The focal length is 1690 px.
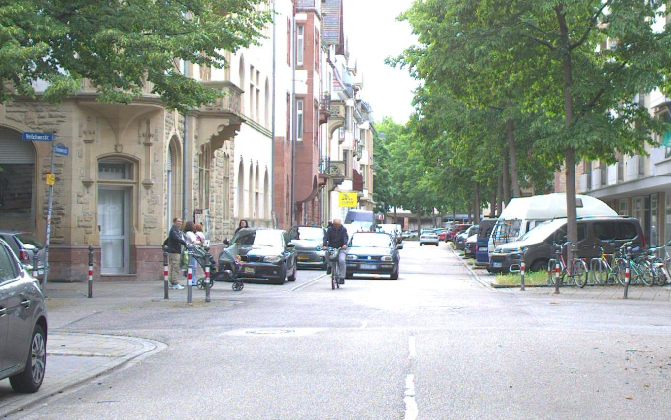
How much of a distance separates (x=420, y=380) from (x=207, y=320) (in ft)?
33.5

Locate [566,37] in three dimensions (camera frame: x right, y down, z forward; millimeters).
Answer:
(6039, -4473, 44000)

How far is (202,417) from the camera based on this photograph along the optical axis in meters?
13.3

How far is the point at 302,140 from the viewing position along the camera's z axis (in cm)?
7850

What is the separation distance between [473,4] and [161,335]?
23.1 metres

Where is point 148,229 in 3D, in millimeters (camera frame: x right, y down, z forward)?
(-4717, 507, 42664)

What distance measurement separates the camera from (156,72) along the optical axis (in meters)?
34.3

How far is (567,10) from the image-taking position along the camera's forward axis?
44172 mm

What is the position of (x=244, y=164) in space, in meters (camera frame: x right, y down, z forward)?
(-3.07, -1.52, 56.93)

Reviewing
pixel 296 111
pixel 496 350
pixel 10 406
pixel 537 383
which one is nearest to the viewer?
pixel 10 406

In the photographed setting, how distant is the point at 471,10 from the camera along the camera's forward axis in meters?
41.9

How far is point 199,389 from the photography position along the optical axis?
15.5 m

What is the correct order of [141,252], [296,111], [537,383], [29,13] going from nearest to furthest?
1. [537,383]
2. [29,13]
3. [141,252]
4. [296,111]

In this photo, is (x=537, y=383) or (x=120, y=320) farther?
(x=120, y=320)

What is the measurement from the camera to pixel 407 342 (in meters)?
20.9

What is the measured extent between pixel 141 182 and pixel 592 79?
11809 mm

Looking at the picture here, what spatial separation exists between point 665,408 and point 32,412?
5176 mm

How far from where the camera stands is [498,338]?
21215 mm

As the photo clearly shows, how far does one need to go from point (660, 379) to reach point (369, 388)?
9.54ft

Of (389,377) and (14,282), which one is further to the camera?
(389,377)

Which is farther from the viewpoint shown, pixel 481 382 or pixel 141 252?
pixel 141 252

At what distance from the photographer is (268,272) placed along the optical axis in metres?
39.8

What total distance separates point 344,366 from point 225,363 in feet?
5.30
